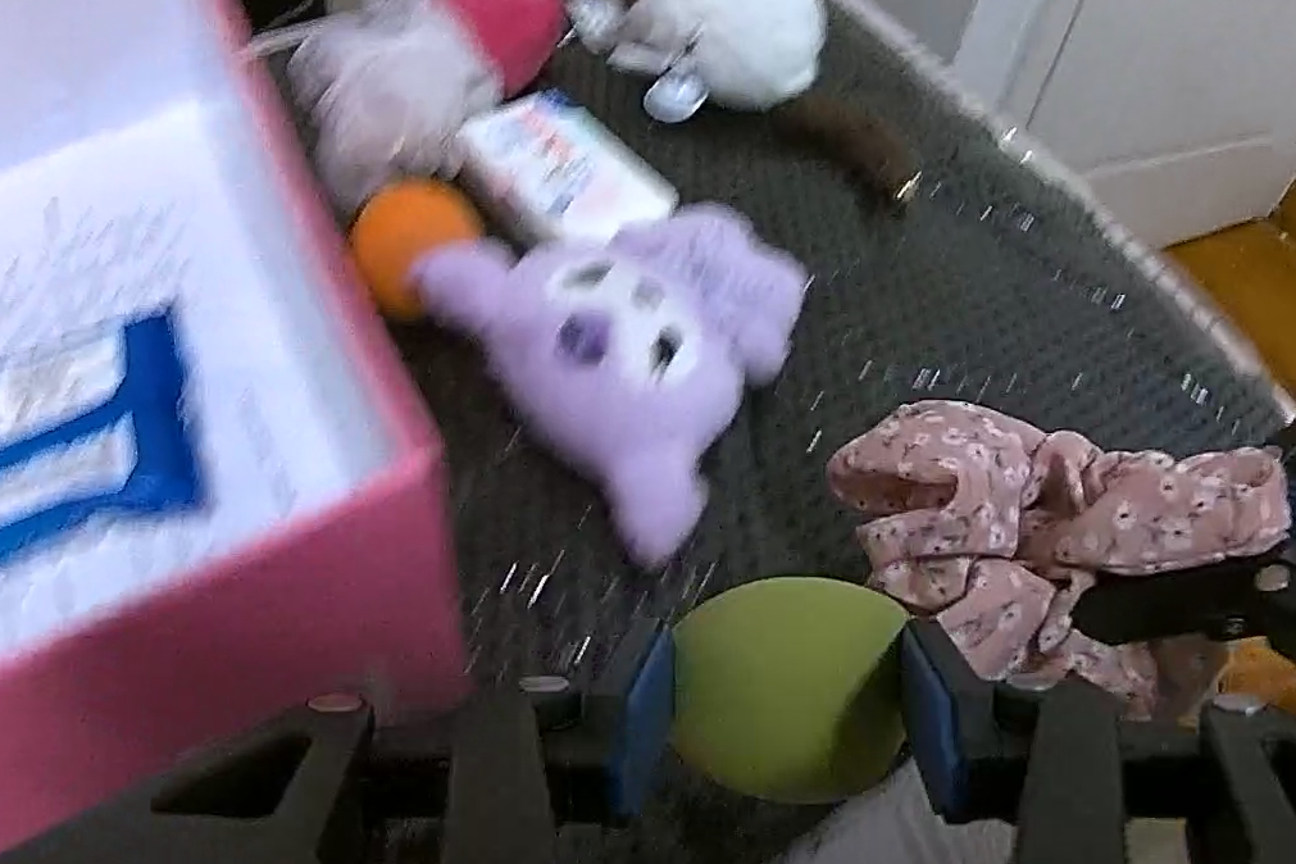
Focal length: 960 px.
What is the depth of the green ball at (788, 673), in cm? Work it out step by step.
Real span ≈ 3.8 cm
Edges: (787, 804), (790, 577)
Apparent span = sqrt((790 - 787)^2 + (804 - 577)^2) = 227 px
Depth = focal length * real span / apparent span = 960 * 3.8 / 227 = 16.1 cm
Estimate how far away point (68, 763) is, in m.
0.124
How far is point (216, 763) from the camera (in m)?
0.075
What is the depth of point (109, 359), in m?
0.235
